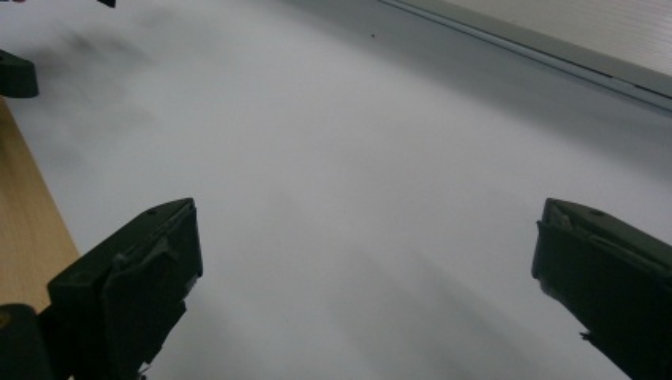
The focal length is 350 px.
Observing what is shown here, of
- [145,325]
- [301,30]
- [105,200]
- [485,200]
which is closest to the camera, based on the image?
[145,325]

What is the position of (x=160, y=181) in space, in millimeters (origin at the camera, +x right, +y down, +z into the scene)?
(-93, -4, 182)

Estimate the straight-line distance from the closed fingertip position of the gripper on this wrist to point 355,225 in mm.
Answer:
41

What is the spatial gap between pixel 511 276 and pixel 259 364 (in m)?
0.101

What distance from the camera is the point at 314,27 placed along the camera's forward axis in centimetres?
24.1

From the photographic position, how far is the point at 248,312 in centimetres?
13.8

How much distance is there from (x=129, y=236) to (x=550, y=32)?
21.2cm

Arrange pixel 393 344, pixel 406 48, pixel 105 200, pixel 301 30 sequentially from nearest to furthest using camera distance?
pixel 393 344
pixel 105 200
pixel 406 48
pixel 301 30

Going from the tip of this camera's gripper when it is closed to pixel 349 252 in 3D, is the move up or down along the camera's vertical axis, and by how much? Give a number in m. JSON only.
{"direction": "down", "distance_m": 0.020}

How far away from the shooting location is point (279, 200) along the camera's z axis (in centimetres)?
16.5

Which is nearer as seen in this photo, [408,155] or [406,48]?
[408,155]

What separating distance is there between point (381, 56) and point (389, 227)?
0.387 feet

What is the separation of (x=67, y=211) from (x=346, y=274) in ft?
0.500

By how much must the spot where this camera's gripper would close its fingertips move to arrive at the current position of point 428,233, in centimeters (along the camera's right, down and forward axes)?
(3.1, 1.2, 3.3)

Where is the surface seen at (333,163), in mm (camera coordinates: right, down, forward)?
(-1, -13, 173)

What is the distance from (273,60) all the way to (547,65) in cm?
16.3

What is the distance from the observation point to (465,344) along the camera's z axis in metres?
0.121

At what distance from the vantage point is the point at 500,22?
193mm

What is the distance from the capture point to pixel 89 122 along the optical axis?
0.218 m

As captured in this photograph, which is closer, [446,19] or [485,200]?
[485,200]

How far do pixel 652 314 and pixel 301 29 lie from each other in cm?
24.0

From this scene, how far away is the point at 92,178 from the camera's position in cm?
19.1

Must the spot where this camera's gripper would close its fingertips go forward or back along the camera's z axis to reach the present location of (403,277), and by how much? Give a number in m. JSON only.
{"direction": "forward", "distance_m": 0.024}

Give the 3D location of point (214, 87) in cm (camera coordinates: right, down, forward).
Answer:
(-7.7, -6.5, 21.9)

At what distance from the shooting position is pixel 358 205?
15.8 cm

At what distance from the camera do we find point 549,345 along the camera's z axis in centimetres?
11.7

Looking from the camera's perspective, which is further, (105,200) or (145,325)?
(105,200)
